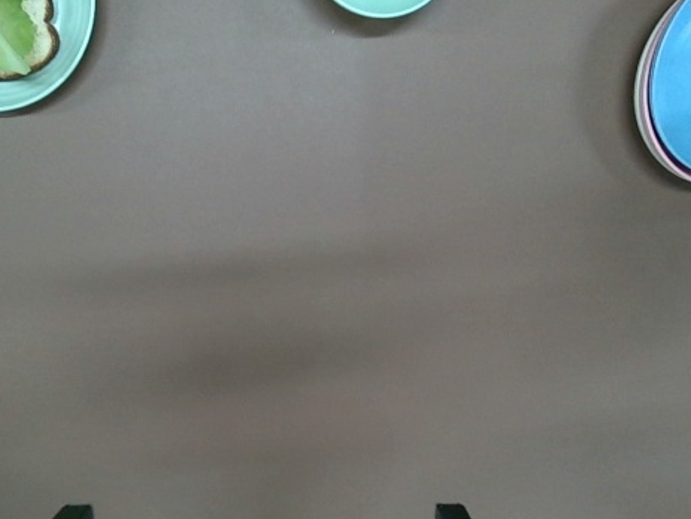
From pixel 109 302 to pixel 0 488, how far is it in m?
0.245

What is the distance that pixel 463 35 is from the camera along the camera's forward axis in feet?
1.839

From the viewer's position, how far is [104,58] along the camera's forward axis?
20.28 inches

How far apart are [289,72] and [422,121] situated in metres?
0.134

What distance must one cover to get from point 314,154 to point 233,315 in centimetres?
17.8

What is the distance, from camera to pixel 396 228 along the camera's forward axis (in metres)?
0.586

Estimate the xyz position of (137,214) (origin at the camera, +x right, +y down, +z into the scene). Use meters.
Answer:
(-0.200, -0.044, 0.544)

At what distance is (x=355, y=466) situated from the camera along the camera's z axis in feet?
2.069

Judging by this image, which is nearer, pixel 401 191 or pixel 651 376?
pixel 401 191

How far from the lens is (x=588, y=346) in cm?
64.5

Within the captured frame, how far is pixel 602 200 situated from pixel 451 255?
164mm

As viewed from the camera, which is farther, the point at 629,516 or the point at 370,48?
the point at 629,516

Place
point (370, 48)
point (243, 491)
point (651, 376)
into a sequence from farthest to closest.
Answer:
point (651, 376)
point (243, 491)
point (370, 48)

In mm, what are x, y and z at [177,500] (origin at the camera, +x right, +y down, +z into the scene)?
(-185, 265, 607)

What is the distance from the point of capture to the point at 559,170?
60.1 centimetres

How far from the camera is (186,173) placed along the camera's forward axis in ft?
1.786

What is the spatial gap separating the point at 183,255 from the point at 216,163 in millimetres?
95

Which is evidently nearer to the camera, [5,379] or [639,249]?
[5,379]

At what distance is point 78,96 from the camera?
1.696 feet

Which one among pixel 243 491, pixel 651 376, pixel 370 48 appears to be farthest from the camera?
pixel 651 376

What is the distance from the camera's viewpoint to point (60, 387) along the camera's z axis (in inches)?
22.19

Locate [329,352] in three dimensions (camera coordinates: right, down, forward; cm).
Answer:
(-1.7, 9.8, 60.0)

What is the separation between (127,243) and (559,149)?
0.435 m
